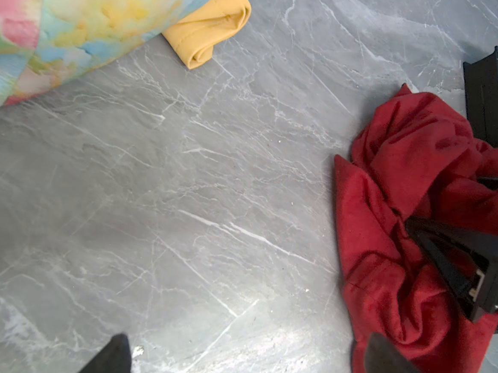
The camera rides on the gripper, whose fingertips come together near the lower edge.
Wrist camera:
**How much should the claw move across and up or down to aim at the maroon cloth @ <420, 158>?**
139 mm right, then 3 mm up

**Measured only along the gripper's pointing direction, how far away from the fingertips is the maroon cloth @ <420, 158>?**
Around 153 mm

